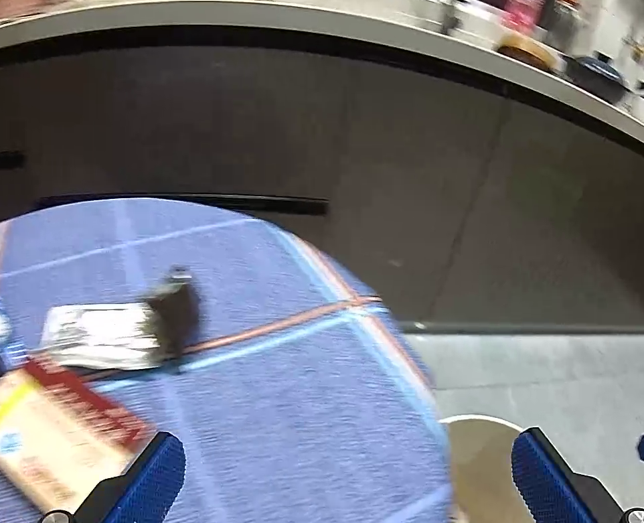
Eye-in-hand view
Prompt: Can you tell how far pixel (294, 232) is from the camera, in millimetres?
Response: Around 907 mm.

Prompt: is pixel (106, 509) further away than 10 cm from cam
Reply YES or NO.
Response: NO

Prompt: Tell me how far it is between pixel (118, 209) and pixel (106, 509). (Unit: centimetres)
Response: Best guess: 41.4 cm.

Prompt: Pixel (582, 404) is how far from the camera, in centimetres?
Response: Approximately 101.3 cm.

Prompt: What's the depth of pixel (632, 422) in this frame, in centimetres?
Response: Maybe 96.8 cm.

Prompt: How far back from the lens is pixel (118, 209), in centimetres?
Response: 42.2 cm, roughly.

